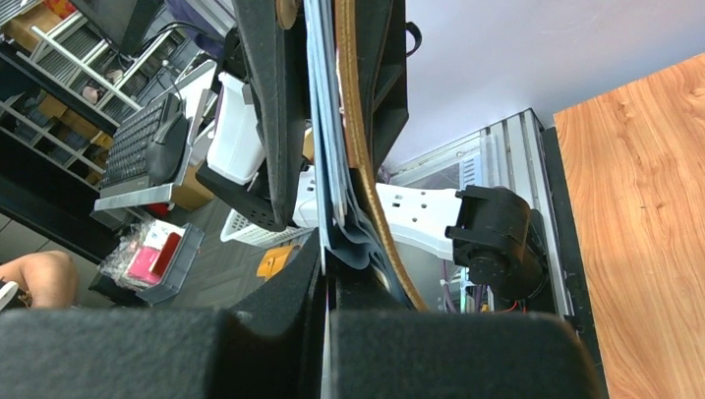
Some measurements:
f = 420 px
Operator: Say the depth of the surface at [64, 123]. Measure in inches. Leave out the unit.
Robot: 162.9
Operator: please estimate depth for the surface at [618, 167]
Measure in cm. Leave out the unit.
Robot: 51.7
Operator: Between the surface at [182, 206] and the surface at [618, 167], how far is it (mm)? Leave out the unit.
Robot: 4579
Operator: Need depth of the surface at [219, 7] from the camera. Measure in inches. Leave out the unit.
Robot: 24.1
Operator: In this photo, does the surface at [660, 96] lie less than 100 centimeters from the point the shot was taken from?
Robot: yes
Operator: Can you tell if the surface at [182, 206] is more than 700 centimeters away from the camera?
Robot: no
